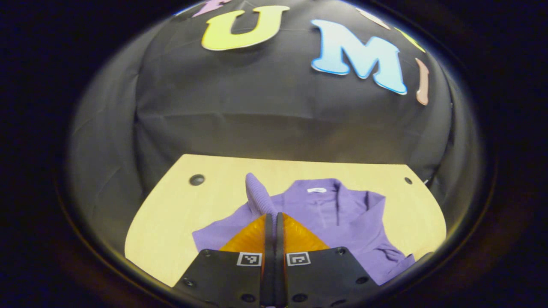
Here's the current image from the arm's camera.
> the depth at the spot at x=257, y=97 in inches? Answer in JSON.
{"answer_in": 16.5}
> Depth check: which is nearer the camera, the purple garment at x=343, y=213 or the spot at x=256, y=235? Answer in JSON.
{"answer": "spot at x=256, y=235"}
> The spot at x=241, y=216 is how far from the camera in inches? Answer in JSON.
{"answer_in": 10.4}
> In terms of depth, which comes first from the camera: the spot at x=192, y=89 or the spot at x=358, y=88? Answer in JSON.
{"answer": "spot at x=358, y=88"}
